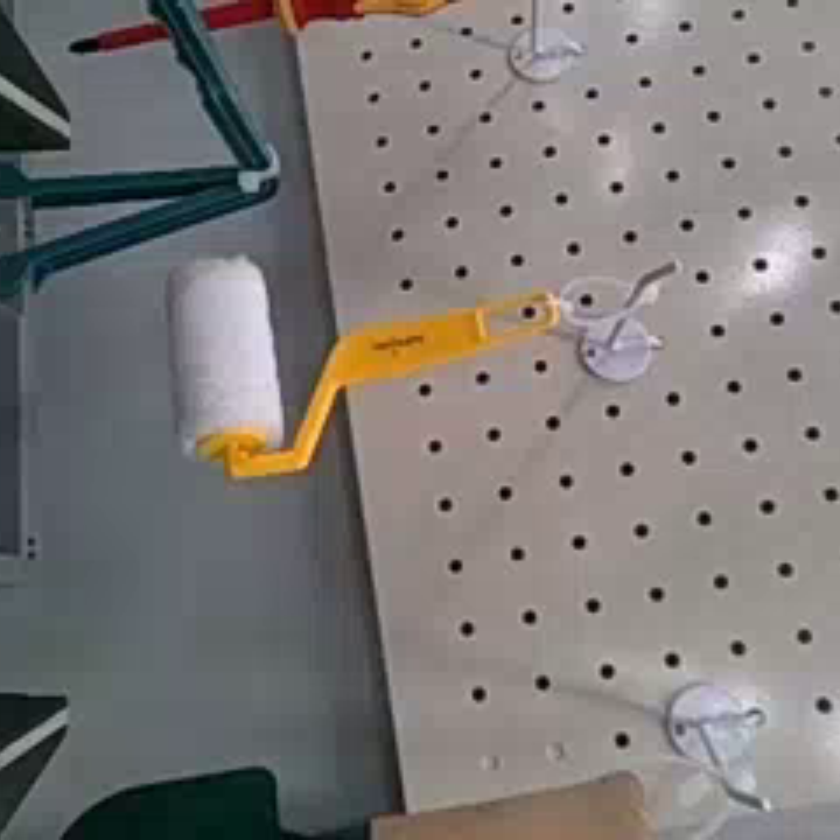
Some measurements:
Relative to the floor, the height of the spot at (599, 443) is 2.7 centimetres.
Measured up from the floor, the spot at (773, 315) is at 2.6 centimetres.
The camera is 38.4 centimetres above the floor.
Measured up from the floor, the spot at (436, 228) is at 2.8 centimetres.
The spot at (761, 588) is 2.6 centimetres above the floor.
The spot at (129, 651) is 0.0 centimetres above the floor.
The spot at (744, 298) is 2.7 centimetres above the floor.
